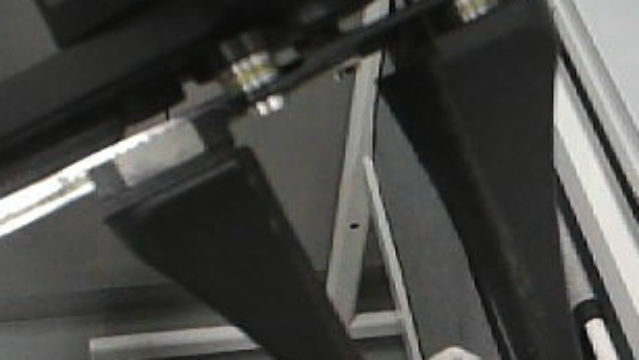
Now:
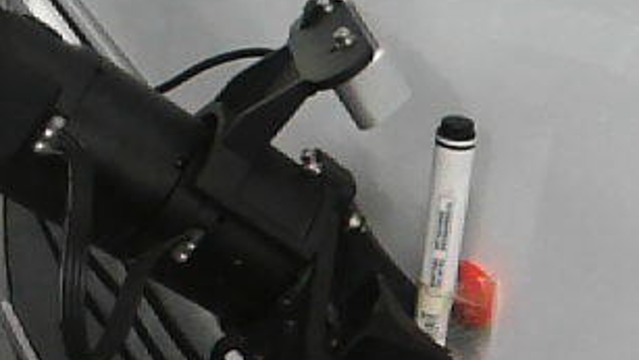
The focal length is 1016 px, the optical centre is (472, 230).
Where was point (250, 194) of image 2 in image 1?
moved
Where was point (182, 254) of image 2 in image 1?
moved
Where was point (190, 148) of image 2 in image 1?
moved
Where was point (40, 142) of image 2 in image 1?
moved
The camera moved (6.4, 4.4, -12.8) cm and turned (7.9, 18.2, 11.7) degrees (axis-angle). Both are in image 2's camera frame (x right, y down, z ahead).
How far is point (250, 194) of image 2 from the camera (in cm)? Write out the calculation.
Same point in image 1: it moved, so can't triangulate
Estimated depth ≈ 34.6 cm
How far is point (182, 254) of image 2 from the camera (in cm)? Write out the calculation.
Same point in image 1: it moved, so can't triangulate
Estimated depth ≈ 34.4 cm
